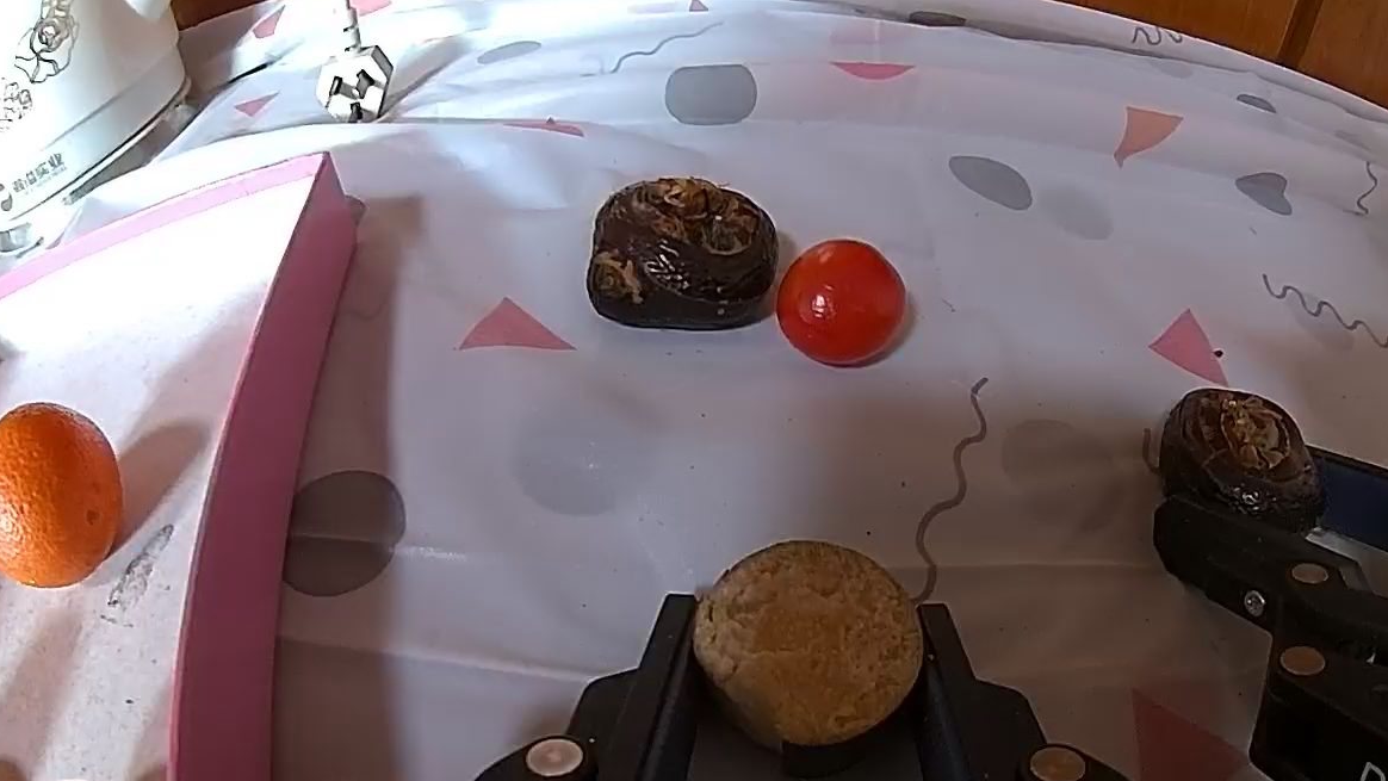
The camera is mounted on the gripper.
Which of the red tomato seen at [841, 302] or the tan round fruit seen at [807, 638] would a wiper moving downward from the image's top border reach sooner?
the red tomato

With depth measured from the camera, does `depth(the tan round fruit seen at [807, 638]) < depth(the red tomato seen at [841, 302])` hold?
yes

